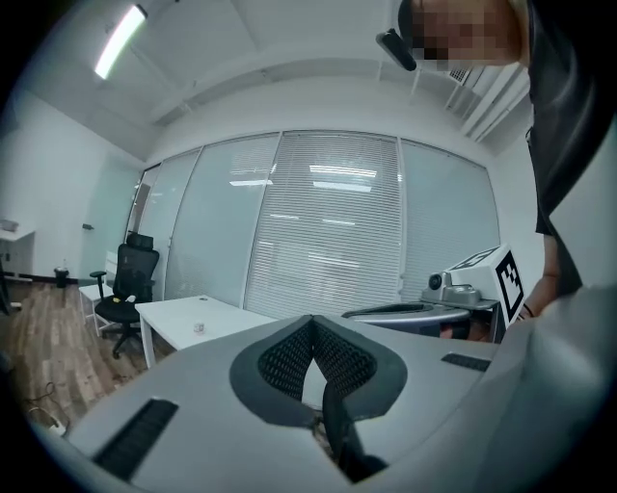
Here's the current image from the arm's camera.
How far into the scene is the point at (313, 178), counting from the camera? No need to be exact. 106 centimeters
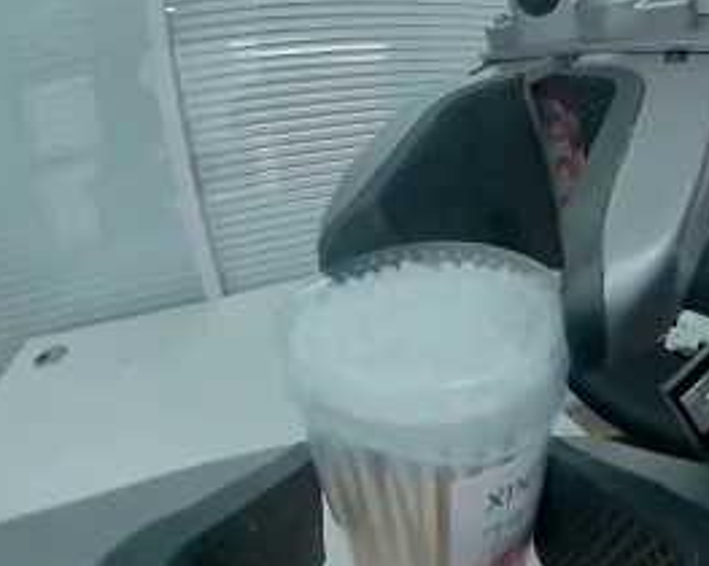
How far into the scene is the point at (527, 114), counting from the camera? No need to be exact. 13 centimeters
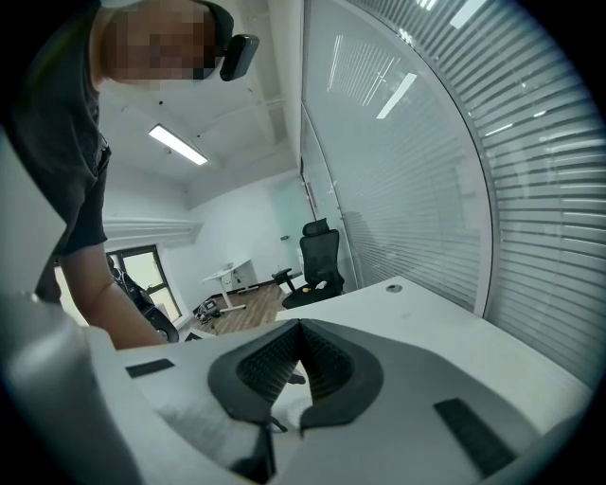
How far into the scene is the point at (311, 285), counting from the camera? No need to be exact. 156 centimeters
